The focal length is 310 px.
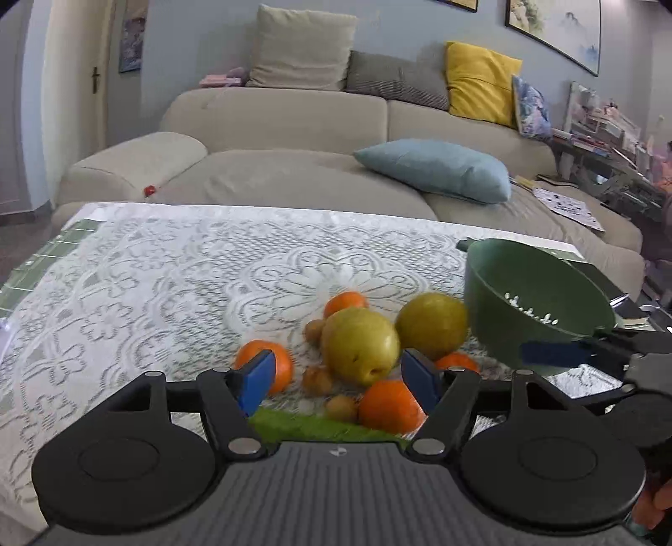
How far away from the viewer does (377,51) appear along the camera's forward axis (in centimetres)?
118.5

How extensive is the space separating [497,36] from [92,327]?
1.936m

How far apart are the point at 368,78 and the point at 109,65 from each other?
242.2 centimetres

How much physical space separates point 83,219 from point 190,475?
68.6cm

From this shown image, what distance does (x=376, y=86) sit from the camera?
117.8 cm

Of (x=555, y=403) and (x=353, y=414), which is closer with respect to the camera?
(x=555, y=403)

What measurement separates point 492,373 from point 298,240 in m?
0.335

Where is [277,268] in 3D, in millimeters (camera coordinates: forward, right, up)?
(406, -78, 16)

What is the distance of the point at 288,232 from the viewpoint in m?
0.502

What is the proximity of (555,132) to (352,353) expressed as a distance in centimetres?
181.9

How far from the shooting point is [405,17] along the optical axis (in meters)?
1.083

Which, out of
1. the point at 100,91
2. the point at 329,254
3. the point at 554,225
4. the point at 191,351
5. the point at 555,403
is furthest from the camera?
the point at 100,91

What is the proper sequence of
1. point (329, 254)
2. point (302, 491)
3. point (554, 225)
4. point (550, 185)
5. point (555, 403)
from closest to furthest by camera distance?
point (302, 491)
point (555, 403)
point (329, 254)
point (554, 225)
point (550, 185)

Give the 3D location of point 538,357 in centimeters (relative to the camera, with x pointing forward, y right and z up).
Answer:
(19.3, 14.9, -5.7)

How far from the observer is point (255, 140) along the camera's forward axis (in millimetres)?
1160

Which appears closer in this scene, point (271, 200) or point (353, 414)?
point (353, 414)

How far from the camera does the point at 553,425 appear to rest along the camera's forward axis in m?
0.058

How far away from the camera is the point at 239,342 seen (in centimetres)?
28.4

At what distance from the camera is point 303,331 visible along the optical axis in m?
0.283

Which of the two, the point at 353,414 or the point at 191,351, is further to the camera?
the point at 191,351

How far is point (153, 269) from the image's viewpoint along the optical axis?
36.8 centimetres

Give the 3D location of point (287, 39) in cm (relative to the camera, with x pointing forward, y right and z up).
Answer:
(104.2, -21.5, 103.4)

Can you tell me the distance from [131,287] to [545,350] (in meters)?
0.435
